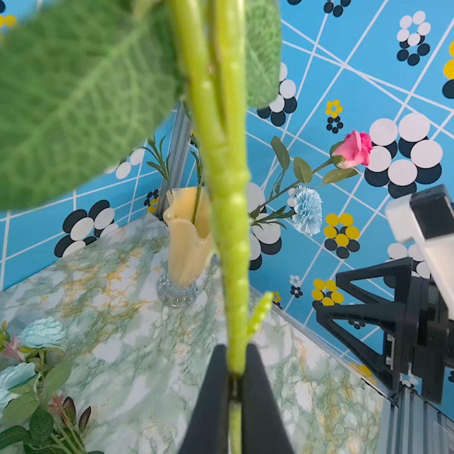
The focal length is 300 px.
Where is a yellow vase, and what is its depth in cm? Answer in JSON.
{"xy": [190, 245], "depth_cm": 53.7}
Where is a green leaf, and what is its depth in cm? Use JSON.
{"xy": [15, 434], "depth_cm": 39.9}
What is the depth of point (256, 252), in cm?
80.0
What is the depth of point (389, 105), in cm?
53.4
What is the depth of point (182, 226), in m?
0.52
